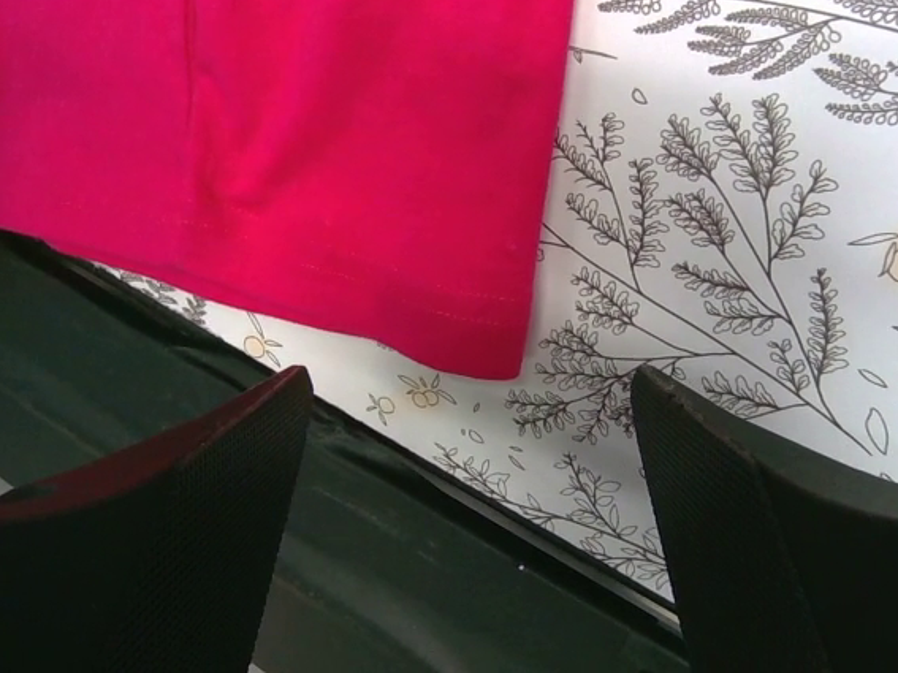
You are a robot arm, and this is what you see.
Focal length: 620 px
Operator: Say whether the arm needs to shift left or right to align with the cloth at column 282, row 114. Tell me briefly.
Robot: Should be left.
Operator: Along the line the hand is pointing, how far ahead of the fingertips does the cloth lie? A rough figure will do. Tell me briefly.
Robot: Still 0.07m.
